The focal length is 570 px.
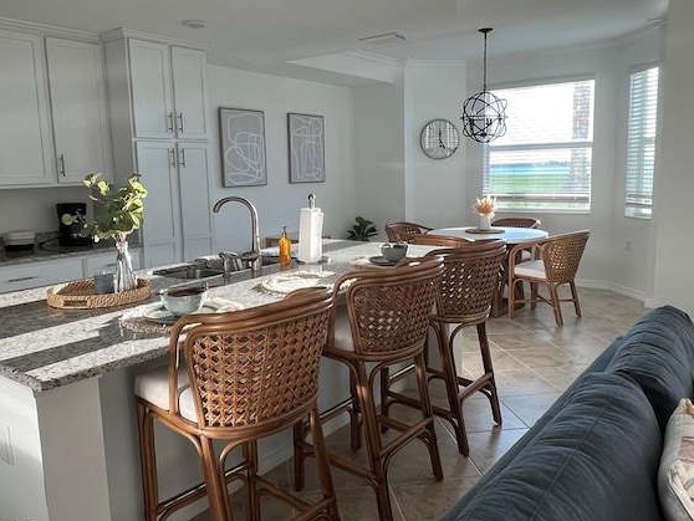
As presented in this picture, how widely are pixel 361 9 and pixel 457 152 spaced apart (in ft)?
11.9

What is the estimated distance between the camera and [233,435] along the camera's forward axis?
1.60 m

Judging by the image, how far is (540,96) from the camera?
6.56 m

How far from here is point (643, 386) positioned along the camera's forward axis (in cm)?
139

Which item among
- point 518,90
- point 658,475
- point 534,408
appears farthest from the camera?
point 518,90

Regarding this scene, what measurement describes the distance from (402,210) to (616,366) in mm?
5435

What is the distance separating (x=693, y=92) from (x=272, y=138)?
3.95 metres

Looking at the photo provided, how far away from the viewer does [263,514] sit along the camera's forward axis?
7.60 feet

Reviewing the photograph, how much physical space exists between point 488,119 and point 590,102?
1091mm

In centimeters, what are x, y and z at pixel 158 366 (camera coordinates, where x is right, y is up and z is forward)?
(-69, -38, 206)

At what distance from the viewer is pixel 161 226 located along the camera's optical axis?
4335 millimetres

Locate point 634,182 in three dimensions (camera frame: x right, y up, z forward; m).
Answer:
(2.99, 0.82, 5.94)

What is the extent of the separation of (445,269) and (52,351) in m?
1.69

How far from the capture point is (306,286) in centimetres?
227

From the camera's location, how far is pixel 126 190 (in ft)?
6.80

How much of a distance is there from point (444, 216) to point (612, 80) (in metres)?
2.38

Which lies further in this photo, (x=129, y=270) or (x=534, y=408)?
(x=534, y=408)

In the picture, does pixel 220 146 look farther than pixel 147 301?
Yes

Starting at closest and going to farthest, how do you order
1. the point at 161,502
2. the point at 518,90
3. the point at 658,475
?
the point at 658,475, the point at 161,502, the point at 518,90

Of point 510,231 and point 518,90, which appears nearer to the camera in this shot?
point 510,231

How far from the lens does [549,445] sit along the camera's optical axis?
107 cm

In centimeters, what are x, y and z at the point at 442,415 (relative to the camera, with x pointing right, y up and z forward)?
(45, -74, 273)

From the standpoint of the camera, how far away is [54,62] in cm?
384
